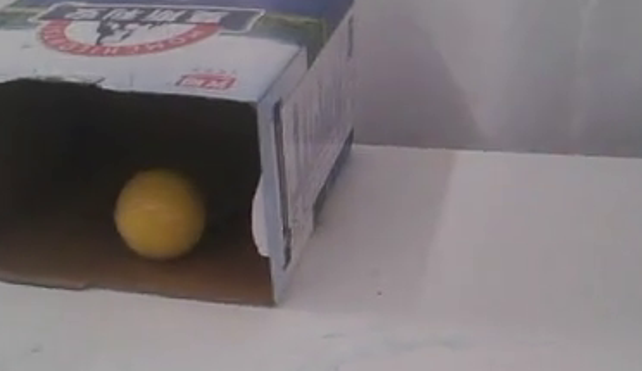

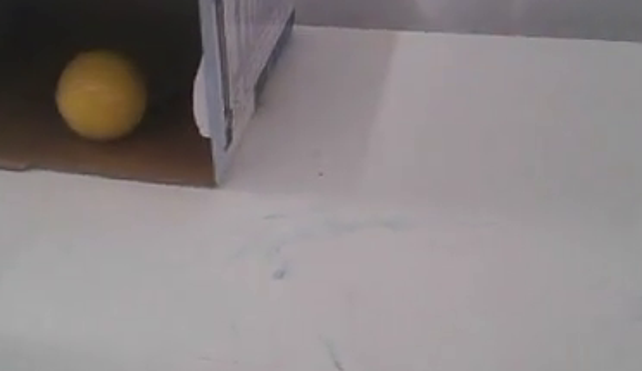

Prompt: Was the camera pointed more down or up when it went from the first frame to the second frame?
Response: down

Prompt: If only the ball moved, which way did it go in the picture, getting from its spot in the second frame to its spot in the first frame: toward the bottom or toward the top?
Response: toward the bottom

